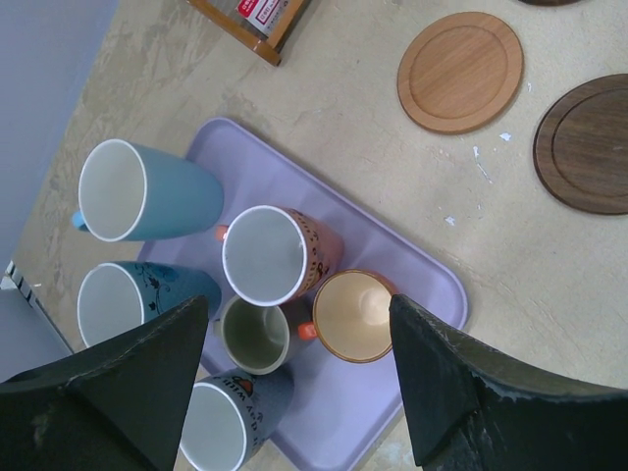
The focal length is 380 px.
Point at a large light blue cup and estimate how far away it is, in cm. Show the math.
Pixel: (128, 190)
Edges: (138, 239), (162, 151)
Size in pixels = √((162 − 138)² + (239 − 151)²) = 91 px
Real size ≈ 7.5 cm
Distance = focal length × real size ÷ size in pixels = 380 × 7.5 ÷ 91 = 31.3 cm
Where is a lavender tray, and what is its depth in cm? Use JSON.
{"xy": [345, 402], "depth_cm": 32.5}
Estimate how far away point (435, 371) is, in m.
0.10
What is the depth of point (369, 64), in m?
0.32
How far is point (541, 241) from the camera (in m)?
0.26
